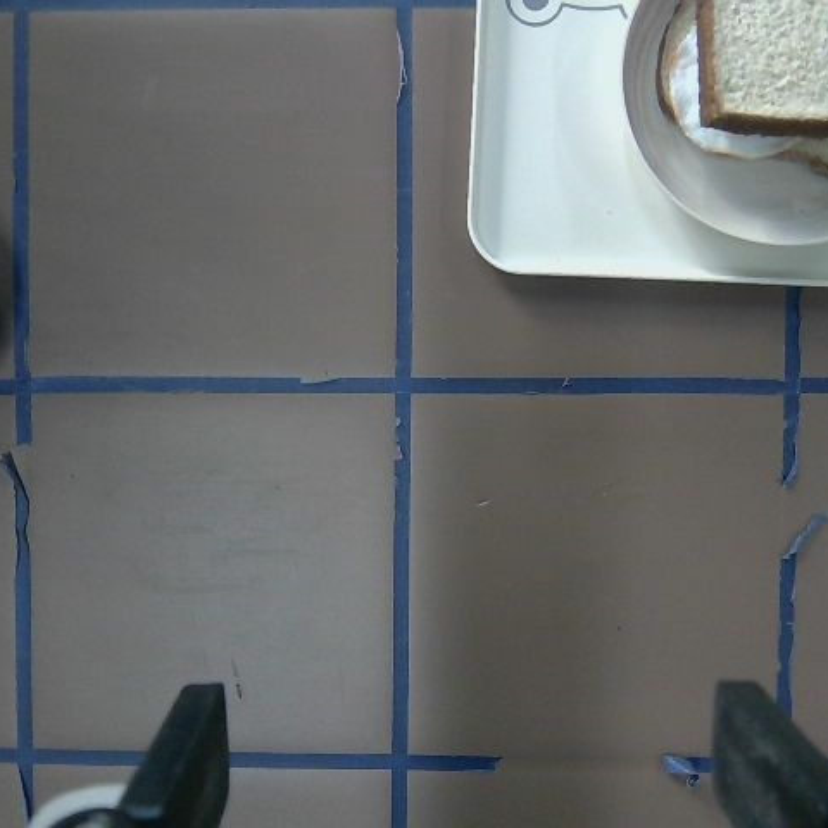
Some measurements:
The distance between the lens and the bread near (x=797, y=59) is 16.3 inches.
Relative to the end effector, the bread near (x=797, y=59) falls on the right.
For the fingers to point right at the bread near (x=797, y=59), the wrist-cam view says move up.
